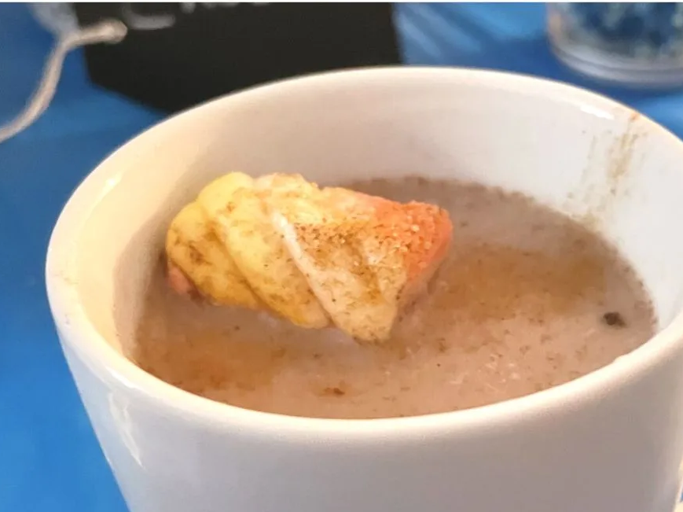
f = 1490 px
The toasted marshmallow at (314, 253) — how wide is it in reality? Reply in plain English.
Side to side, the width of the toasted marshmallow at (314, 253) is about 2.0 cm.

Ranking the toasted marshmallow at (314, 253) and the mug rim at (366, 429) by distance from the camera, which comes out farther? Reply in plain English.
In this photo, of the toasted marshmallow at (314, 253) and the mug rim at (366, 429), the more distant one is the toasted marshmallow.

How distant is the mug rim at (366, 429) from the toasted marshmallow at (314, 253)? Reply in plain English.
The direct distance between the toasted marshmallow at (314, 253) and the mug rim at (366, 429) works out to 4.9 cm.

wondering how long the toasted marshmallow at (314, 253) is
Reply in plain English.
The real-world length of the toasted marshmallow at (314, 253) comes to approximately 3.9 cm.

